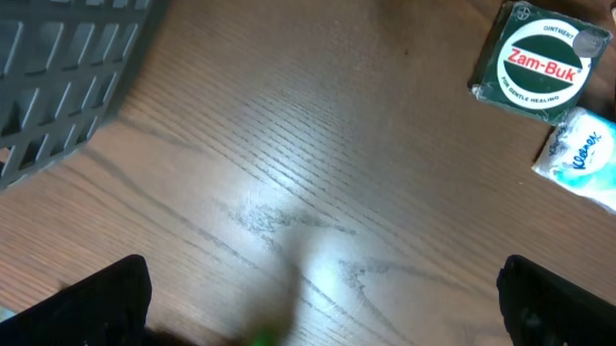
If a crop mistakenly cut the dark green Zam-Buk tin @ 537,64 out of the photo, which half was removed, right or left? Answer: right
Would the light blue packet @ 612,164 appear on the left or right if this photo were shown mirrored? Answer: left
